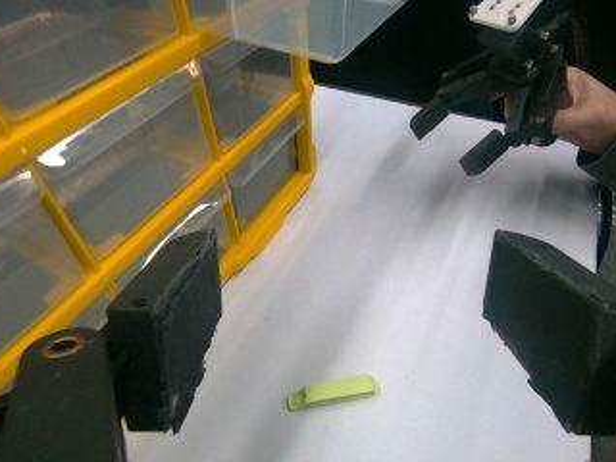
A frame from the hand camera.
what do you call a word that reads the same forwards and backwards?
It's called a palindrome, like "level".

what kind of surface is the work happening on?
It's a plain, smooth white tabletop.

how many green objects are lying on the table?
Just one

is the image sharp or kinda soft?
It's a bit soft and grainy, but the main objects are still easy to make out.

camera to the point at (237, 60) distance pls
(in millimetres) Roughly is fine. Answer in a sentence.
The camera is 287 mm from the point at (237, 60).

